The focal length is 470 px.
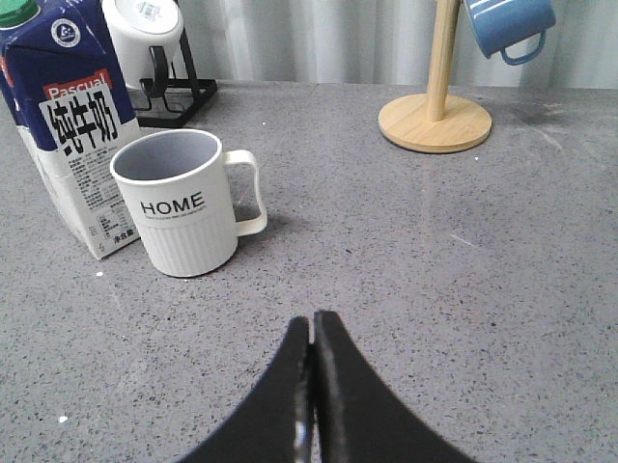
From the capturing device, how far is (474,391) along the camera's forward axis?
28.7 centimetres

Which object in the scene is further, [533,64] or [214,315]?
[533,64]

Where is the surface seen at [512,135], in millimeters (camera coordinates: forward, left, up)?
(529, -221, 95)

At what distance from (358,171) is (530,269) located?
201 millimetres

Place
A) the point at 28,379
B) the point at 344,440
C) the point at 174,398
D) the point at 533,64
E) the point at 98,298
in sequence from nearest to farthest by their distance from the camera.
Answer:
1. the point at 344,440
2. the point at 174,398
3. the point at 28,379
4. the point at 98,298
5. the point at 533,64

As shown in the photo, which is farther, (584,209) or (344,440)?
(584,209)

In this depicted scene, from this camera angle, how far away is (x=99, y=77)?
0.35 m

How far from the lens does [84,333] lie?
1.151 feet

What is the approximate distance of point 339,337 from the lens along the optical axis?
10.0 centimetres

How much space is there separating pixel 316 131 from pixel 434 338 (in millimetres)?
330

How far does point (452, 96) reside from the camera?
1.921 ft

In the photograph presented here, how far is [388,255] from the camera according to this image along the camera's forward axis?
0.39m

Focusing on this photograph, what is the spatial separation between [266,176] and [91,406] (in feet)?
0.91

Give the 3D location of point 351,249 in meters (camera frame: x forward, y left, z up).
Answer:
(0.400, -0.032, -0.024)

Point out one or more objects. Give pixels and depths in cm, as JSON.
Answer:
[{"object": "white HOME cup", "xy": [184, 205], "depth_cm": 34.1}, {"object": "milk", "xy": [70, 124], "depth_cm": 34.4}]

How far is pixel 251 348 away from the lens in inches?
12.84

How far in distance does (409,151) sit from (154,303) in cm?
30.9

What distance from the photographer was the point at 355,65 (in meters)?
0.69
